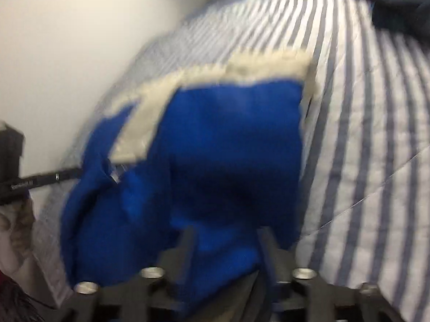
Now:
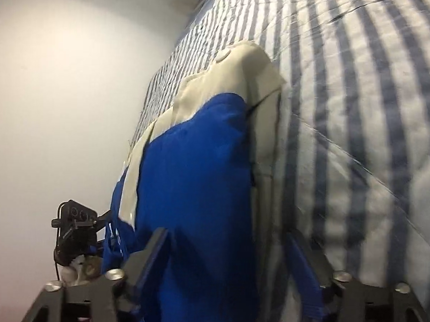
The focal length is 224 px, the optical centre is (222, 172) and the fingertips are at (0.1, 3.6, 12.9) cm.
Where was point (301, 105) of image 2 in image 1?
[329, 112]
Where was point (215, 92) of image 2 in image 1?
[286, 77]
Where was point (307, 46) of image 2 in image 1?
[339, 76]
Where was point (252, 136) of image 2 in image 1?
[300, 120]
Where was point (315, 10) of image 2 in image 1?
[351, 56]
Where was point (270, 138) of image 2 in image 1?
[304, 124]
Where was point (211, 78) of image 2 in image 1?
[277, 65]
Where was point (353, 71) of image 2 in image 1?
[371, 108]
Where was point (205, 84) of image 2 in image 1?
[267, 66]
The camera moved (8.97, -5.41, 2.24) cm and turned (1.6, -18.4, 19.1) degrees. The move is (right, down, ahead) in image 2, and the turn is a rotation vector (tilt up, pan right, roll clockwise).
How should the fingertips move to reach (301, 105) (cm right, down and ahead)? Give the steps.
In image 1: (329, 112)
Lens distortion: too large to triangulate
Depth by eye ≈ 14.6 cm
Right of the camera ≈ 5.6 cm
Down from the camera ≈ -4.7 cm
Offset = (right, down, depth) − fingertips = (5.6, -4.7, 14.6) − (0.1, 3.6, 12.9) = (5.5, -8.3, 1.7) cm
Between the fingers? no
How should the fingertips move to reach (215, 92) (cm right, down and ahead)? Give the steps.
In image 1: (286, 77)
Lens distortion: significant, but it mostly cancels in the depth
Corrected for the turn = (286, 77) rotated by (-1.6, 18.4, -19.1) degrees = (331, 42)
Shift in x = 331 − 215 = 116 px
Pixels from centre = 331 − 222 = 109 px
Depth = (focal length × move right − pixels from centre × move ahead) ÷ shift = (224 × 8.97 − 109 × 2.24) ÷ 116 = (2009.28 − 244.16) ÷ 116 = 1765.12 ÷ 116 = 15.2 cm
Right of the camera ≈ -0.5 cm
Down from the camera ≈ -5.7 cm
Offset = (right, down, depth) − fingertips = (-0.5, -5.7, 15.2) − (0.1, 3.6, 12.9) = (-0.6, -9.3, 2.3) cm
Between the fingers? no
